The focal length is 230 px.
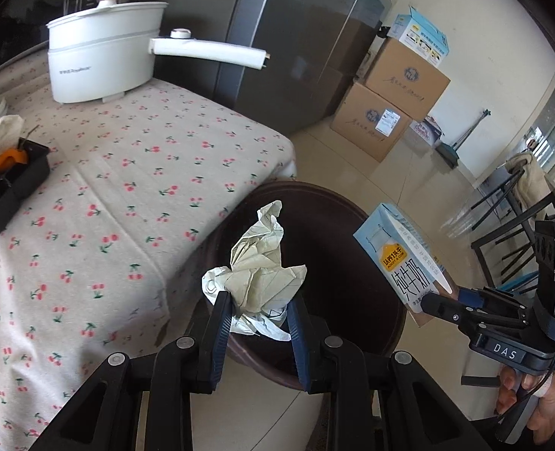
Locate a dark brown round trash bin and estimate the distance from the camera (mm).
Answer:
(328, 226), 320 mm

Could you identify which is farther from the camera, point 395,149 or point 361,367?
point 395,149

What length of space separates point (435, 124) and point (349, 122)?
146.6cm

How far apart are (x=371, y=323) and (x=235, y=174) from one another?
0.890 ft

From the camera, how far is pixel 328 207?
307 mm

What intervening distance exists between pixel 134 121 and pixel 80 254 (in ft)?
0.731

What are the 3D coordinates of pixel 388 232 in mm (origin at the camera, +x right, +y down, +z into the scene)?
(109, 6, 209)

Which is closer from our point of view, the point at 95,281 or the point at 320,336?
the point at 320,336

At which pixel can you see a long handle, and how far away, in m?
(210, 50), 0.300 m

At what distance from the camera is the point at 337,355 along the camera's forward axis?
68 mm

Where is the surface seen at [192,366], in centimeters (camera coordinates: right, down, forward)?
(-2.8, 4.7, 6.4)

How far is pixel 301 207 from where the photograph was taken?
30.3 centimetres

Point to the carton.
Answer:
[400,259]

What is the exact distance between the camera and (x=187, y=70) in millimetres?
434

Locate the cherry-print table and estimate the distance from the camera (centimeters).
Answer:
(124,180), 19.9 centimeters

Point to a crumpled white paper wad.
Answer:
(258, 271)

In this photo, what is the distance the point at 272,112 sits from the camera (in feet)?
2.131

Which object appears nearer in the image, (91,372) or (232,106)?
(91,372)

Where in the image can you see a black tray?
(6, 188)

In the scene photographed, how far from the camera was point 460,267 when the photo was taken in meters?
0.934

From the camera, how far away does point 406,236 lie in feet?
0.649

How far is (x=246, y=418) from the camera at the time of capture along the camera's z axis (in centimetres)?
34.9

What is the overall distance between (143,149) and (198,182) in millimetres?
91
